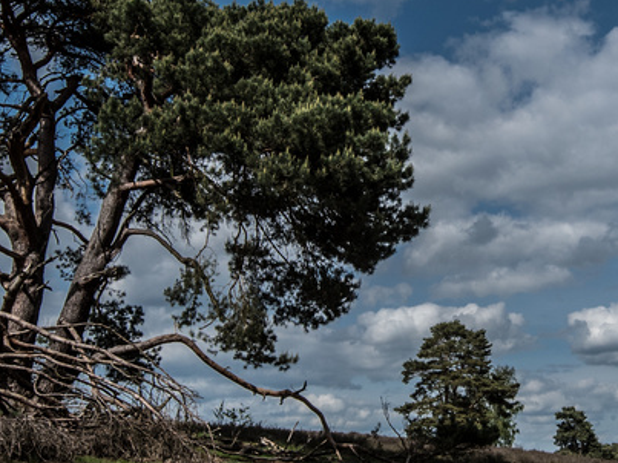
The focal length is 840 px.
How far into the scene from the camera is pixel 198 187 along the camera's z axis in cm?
1723

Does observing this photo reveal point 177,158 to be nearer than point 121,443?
No

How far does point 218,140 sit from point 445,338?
22780 mm

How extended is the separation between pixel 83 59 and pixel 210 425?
10239 millimetres

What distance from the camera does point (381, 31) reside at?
1969 centimetres

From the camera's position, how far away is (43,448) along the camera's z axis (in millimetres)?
13879

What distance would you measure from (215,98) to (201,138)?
837 millimetres

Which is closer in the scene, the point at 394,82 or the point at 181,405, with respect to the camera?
the point at 181,405

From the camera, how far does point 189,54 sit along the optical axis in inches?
672

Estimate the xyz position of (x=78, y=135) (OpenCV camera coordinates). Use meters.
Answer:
(-5.46, -2.40, 21.96)

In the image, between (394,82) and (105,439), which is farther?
(394,82)

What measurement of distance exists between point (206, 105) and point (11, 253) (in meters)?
6.18

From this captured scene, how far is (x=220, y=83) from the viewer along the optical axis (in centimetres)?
1714

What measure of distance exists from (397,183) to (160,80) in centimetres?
547

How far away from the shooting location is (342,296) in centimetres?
1968

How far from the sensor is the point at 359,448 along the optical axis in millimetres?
20222

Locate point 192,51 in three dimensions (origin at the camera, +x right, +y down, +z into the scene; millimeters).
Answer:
(-2176, -3563, 17051)

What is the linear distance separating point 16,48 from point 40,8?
3.64 ft

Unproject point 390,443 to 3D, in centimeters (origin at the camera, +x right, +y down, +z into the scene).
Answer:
(247, 611, 2458)

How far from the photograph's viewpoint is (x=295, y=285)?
65.5 feet

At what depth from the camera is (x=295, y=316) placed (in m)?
20.1
